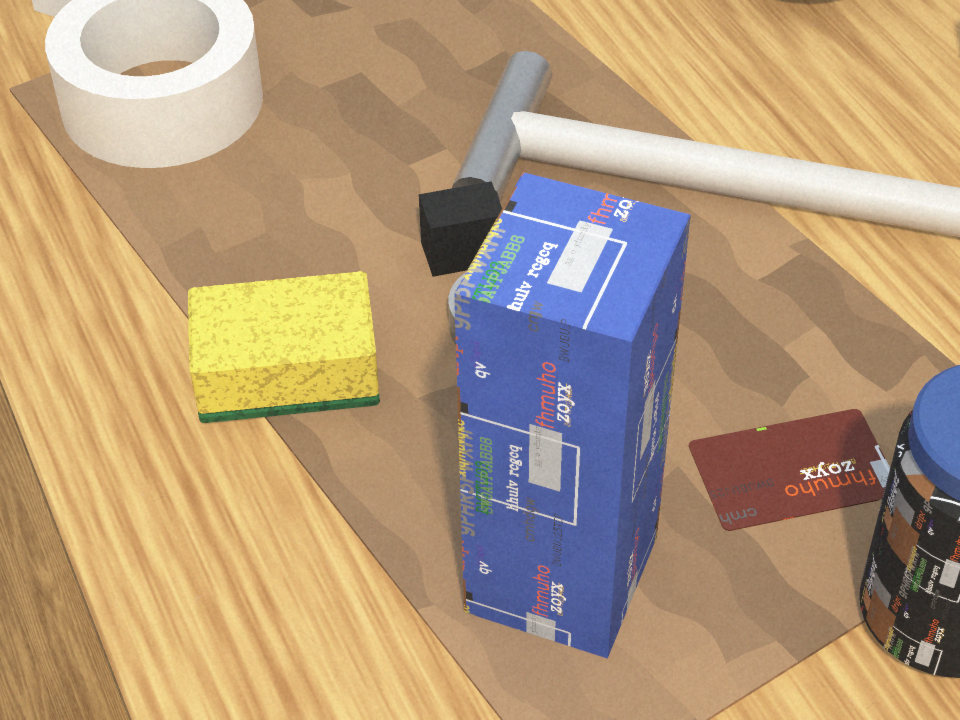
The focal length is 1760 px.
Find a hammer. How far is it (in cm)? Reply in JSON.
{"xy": [686, 161], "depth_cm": 92.7}
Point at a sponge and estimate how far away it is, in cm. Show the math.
Location: (282, 347)
Edge pixels: (189, 356), (373, 338)
Span in the image = √((373 - 189)² + (356 - 338)²) = 185 px
Physical span ≈ 8.5 cm
Depth = focal length · physical span / span in the image = 1760 · 8.5 / 185 = 80.9 cm
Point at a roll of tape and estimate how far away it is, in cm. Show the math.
Location: (157, 104)
Edge pixels: (54, 84), (261, 84)
Span in the image = 261 - 54 = 207 px
Physical span ≈ 11.2 cm
Depth = focal length · physical span / span in the image = 1760 · 11.2 / 207 = 95.2 cm
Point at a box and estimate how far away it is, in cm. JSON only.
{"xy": [565, 406], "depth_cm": 63.8}
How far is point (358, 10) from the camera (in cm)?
105.7
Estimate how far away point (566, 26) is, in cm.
104.8
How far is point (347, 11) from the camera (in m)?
1.056
